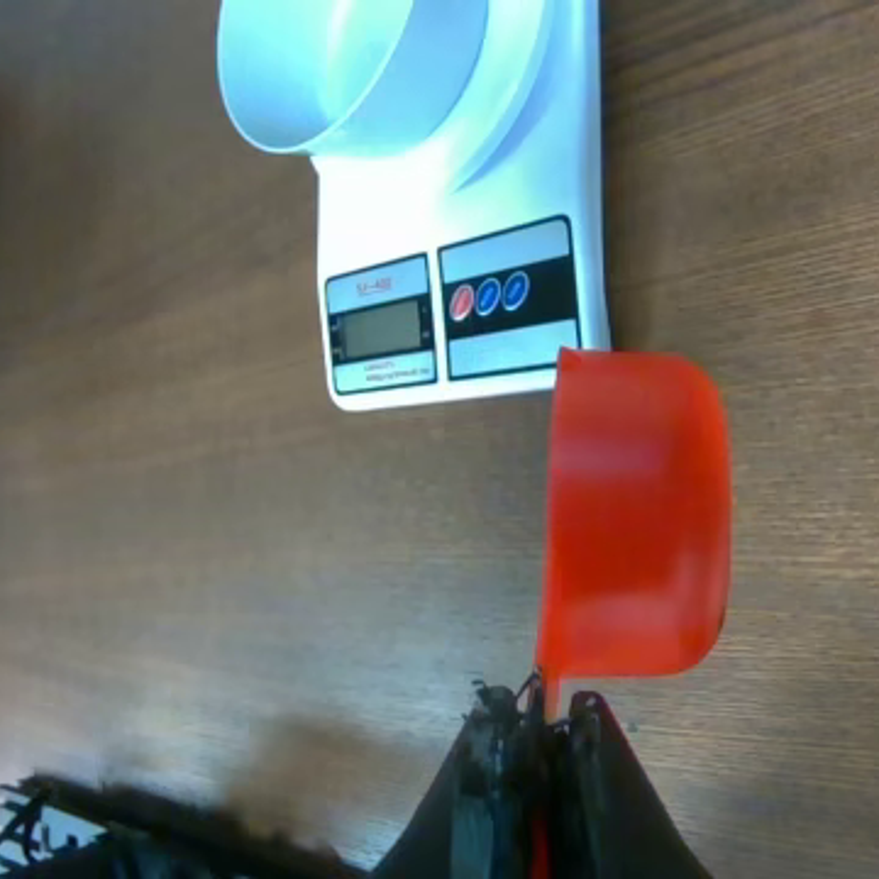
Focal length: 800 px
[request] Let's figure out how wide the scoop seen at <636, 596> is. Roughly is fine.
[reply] 2 centimetres
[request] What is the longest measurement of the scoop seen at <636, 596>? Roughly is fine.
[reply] Best guess, 4 centimetres.
